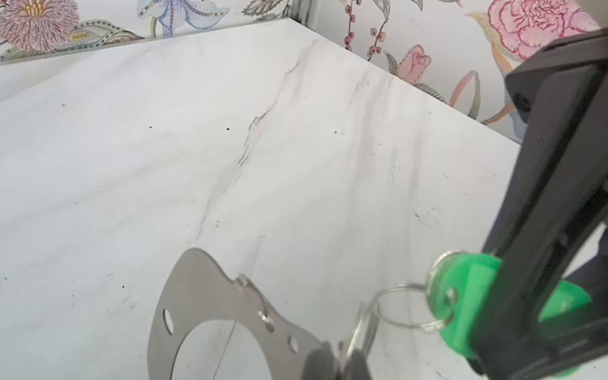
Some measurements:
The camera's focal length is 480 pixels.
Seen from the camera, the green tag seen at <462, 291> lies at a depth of 0.115 meters.
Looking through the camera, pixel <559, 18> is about 0.628 meters away.
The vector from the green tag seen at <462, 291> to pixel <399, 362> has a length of 0.255 meters.
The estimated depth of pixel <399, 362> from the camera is 0.353 meters.
